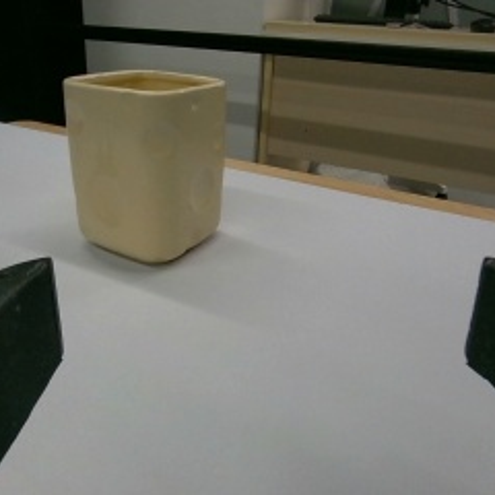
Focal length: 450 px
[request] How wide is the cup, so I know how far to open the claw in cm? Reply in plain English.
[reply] To grasp the cup, the gripper must open about 9.7 cm.
